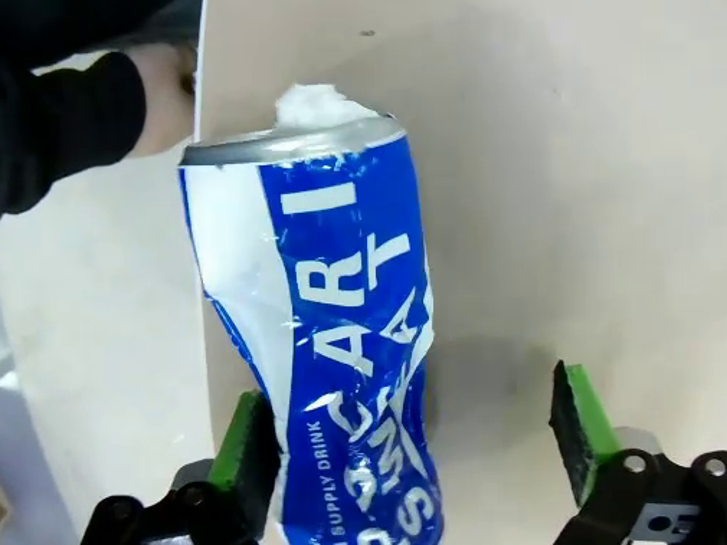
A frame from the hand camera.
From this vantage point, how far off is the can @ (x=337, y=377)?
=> 108 mm
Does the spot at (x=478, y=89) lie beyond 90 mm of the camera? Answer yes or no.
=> Yes
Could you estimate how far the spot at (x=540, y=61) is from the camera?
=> 122 mm
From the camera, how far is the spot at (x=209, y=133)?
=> 139 mm
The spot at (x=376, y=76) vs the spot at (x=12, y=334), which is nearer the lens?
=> The spot at (x=376, y=76)
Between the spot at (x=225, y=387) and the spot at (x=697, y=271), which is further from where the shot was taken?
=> The spot at (x=225, y=387)
